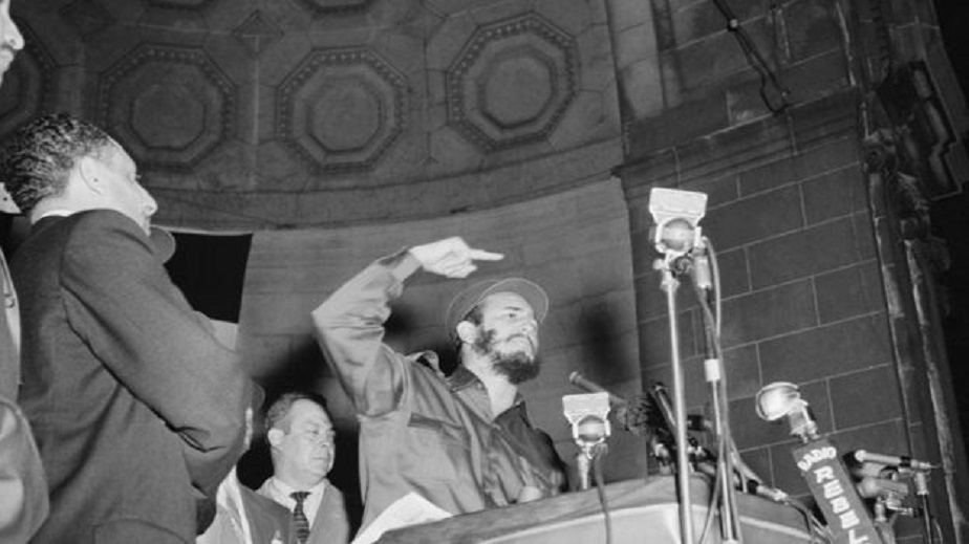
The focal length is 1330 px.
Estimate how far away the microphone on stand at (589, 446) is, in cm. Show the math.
Edges: (579, 393), (586, 490)
True span across the line of sight: about 29.5 cm
Span in the image = sqrt((586 - 579)^2 + (490 - 393)^2) = 97 px
Distance = focal length * true span / span in the image = 1330 * 29.5 / 97 = 404.5 cm
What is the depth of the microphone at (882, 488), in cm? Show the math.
Edges: (856, 488), (907, 485)
True span across the line of sight: about 16.9 cm
Span in the image = sqrt((907 - 856)^2 + (488 - 485)^2) = 51 px
Distance = focal length * true span / span in the image = 1330 * 16.9 / 51 = 440.7 cm
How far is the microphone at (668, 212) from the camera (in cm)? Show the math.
Edges: (671, 188), (671, 259)
True span across the line of sight: about 18.4 cm
Span in the image = 259 - 188 = 71 px
Distance = focal length * true span / span in the image = 1330 * 18.4 / 71 = 344.7 cm
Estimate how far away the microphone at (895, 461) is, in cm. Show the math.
Edges: (853, 455), (937, 467)
True span across the line of sight: about 29.0 cm
Span in the image = sqrt((937 - 853)^2 + (467 - 455)^2) = 85 px
Distance = focal length * true span / span in the image = 1330 * 29.0 / 85 = 453.8 cm
